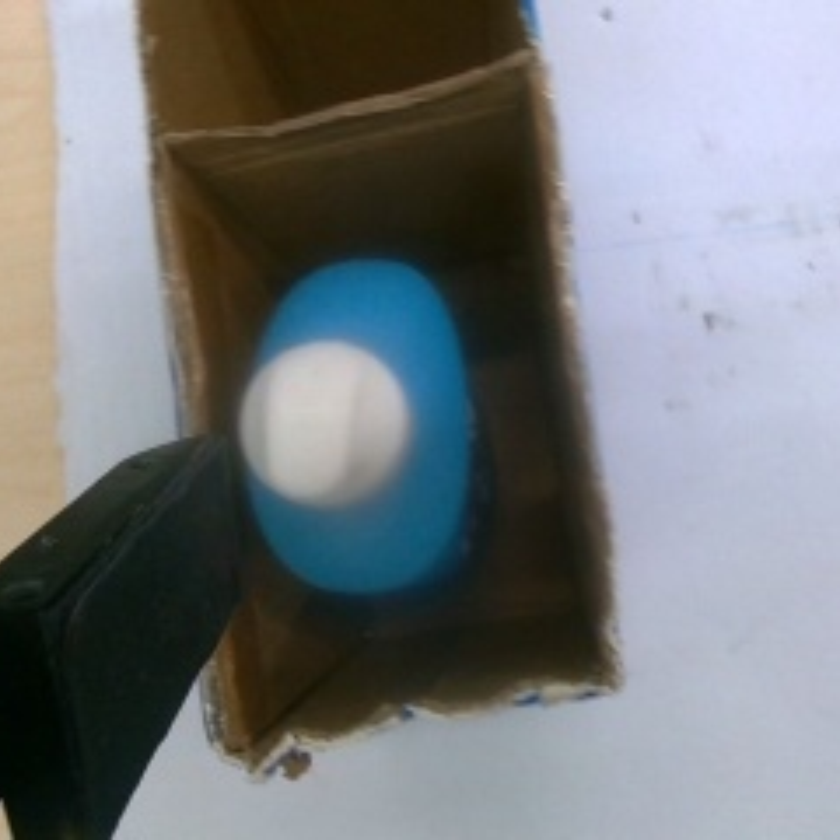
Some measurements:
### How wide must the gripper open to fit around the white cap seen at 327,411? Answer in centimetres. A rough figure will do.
3 centimetres.

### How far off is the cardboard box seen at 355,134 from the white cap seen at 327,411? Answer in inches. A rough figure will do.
4 inches.

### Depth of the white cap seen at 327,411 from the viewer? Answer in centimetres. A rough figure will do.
14 centimetres.

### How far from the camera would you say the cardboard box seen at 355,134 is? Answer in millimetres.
195 millimetres.

